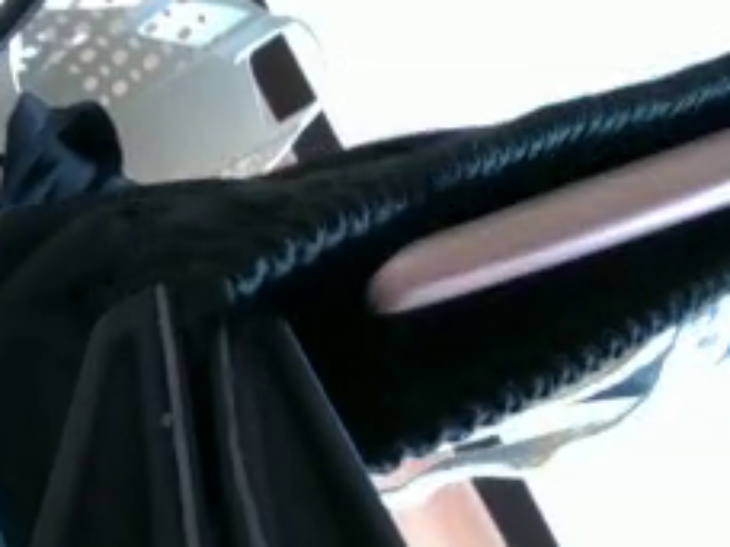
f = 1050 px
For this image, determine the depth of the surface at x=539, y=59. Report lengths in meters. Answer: 1.625 meters
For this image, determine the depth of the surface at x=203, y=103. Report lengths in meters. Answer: 1.386 meters
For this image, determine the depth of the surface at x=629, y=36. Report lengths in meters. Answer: 1.556 meters
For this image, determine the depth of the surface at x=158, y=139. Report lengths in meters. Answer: 1.424 meters
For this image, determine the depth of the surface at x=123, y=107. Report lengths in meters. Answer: 1.460 meters
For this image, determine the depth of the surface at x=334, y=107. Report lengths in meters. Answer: 1.818 meters
